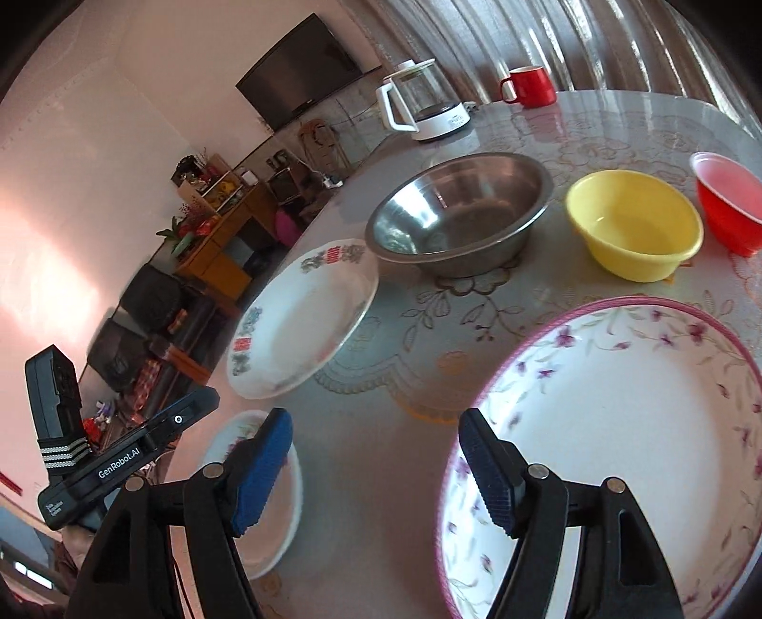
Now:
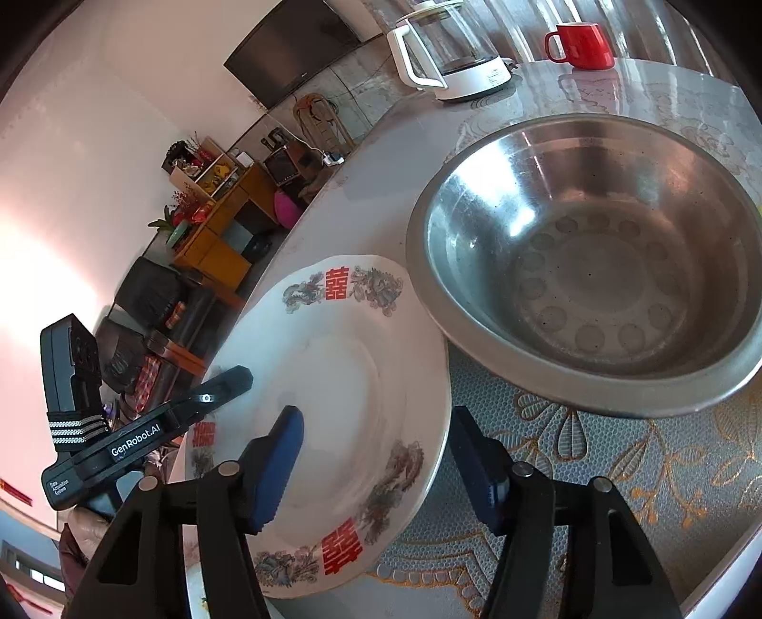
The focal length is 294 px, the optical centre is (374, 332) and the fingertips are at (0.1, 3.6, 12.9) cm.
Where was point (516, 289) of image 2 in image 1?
[424, 251]
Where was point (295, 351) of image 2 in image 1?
[306, 297]
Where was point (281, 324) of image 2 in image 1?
[298, 282]
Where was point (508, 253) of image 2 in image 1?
[423, 235]
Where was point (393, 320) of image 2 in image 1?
[360, 265]
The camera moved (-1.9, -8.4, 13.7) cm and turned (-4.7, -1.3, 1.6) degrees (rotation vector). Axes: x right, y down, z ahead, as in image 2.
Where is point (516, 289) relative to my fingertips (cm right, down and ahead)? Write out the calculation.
Match in image 1: (424, 251)
Lens distortion: too large to triangulate
Depth by eye ≈ 13.8 cm
Right of the camera ≈ 7.4 cm
Down from the camera ≈ -2.3 cm
From the fingertips = (right, down, depth) - fingertips = (7.4, -2.3, 13.8) - (0.1, 3.6, 12.9) = (7.3, -5.9, 0.9) cm
Would closing now pinch that exact spot? no
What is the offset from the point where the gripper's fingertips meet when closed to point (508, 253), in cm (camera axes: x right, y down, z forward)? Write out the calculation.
Match in image 1: (423, 235)
Lens distortion: too large to triangulate
Depth by eye ≈ 14.4 cm
Right of the camera ≈ 7.3 cm
Down from the camera ≈ -4.4 cm
From the fingertips = (right, down, depth) - fingertips = (7.3, -4.4, 14.4) - (0.1, 3.6, 12.9) = (7.2, -8.0, 1.5) cm
Would closing now pinch that exact spot? no
